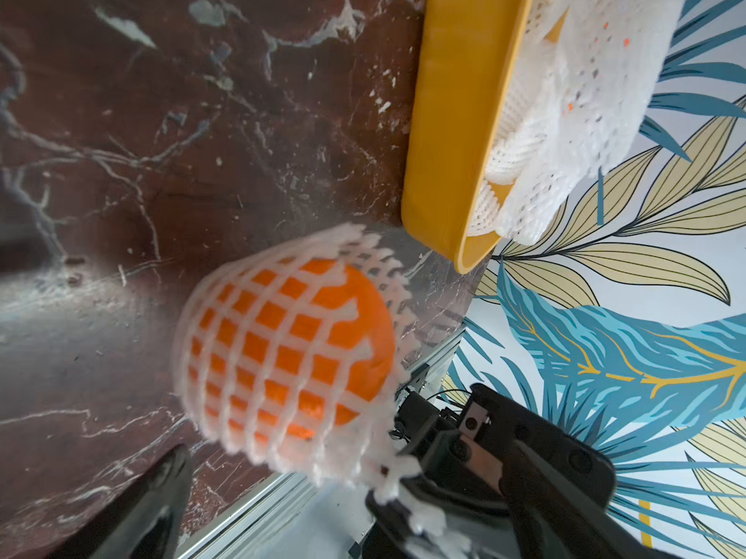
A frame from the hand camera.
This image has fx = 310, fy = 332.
Input: how much further does the gripper need to advance to be level with the yellow tray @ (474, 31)
Output: 14.3 cm
Input: wrist camera: gripper needs up or down to point at the yellow tray?
Output: up
